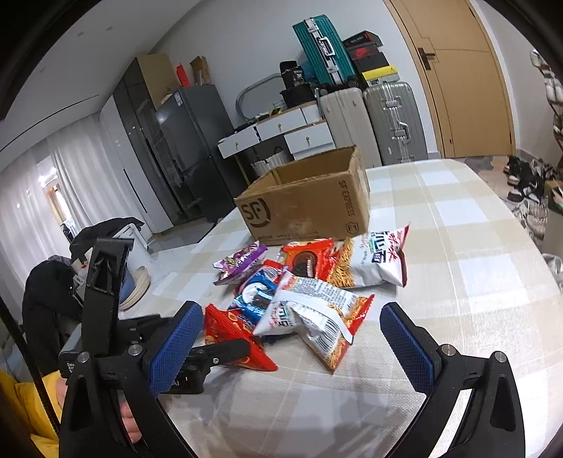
Is the spot at (472, 241) nearer to the camera than the white noodle bag near (317, 317), or the other way round? Answer in a sentence.

For the white noodle bag near (317, 317) versus the spot at (472, 241), closer to the camera is the white noodle bag near (317, 317).

Is the spot at (376, 234) nearer to the camera than the spot at (159, 90), or the other way round? Answer in a sentence.

For the spot at (159, 90) versus the spot at (376, 234), closer to the camera is the spot at (376, 234).

Is the spot at (331, 281) nearer to the camera than the spot at (197, 219), or the other way round? Answer in a sentence.

For the spot at (197, 219) versus the spot at (331, 281), closer to the camera is the spot at (331, 281).

Is the spot at (330, 219) nearer to the camera than the spot at (160, 178), or the other way round? Answer in a sentence.

For the spot at (160, 178) versus the spot at (330, 219), closer to the camera is the spot at (330, 219).

distance the spot at (331, 281) and the spot at (330, 219)
Answer in a sentence.

As the crow flies, the spot at (331, 281) to the spot at (330, 219) is 0.10 meters.

